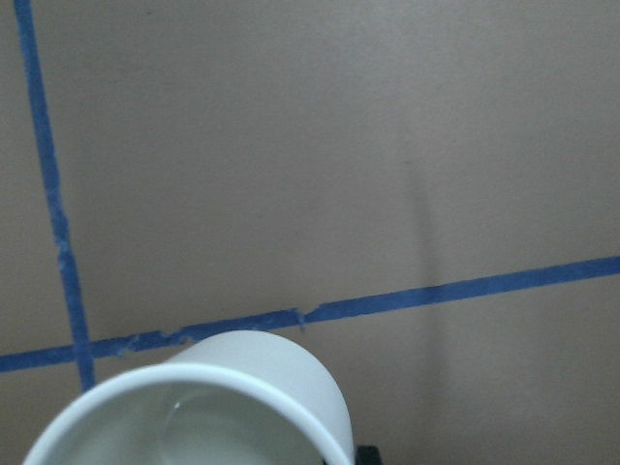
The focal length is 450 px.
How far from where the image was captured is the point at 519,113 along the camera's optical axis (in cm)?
24.4

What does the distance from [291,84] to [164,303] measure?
0.141 meters

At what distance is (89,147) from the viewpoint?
0.253 metres

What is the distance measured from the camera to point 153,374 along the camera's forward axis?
5.97 inches

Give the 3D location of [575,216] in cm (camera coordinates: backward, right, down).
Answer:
(-24.3, 14.4, -0.8)

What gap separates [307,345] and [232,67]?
16.1 centimetres

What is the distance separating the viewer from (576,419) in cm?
24.2

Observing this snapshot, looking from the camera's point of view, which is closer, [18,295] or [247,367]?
[247,367]

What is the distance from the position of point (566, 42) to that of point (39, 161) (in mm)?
301

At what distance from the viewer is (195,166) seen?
25.1 cm

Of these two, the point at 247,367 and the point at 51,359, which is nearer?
the point at 247,367

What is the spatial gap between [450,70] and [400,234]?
3.72 inches

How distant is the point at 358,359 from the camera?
0.247 m

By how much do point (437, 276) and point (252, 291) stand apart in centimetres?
10.2

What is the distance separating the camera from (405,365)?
0.806 ft

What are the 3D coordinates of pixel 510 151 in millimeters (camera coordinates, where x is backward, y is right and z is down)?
(-244, 108, -43)

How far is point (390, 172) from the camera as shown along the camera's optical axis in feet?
0.810

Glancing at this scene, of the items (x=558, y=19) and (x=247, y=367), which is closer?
(x=247, y=367)

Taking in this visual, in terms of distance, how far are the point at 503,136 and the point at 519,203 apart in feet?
0.125

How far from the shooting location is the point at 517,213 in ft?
0.801

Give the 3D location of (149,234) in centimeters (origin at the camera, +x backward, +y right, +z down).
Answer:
(-25.2, -9.1, 0.2)
